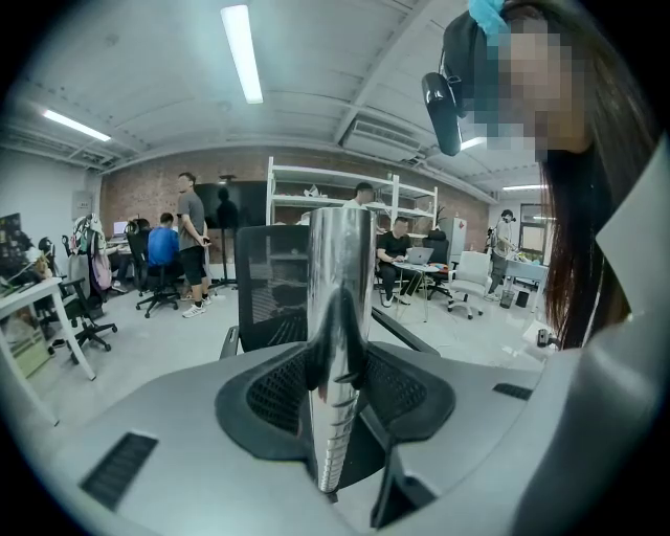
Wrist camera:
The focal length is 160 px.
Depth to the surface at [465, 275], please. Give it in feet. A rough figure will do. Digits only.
7
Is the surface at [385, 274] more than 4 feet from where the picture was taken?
Yes
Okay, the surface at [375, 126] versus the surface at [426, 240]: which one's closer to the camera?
surface at [375, 126]
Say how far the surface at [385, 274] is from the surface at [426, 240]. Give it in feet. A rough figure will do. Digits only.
5
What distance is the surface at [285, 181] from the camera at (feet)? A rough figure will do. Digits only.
9
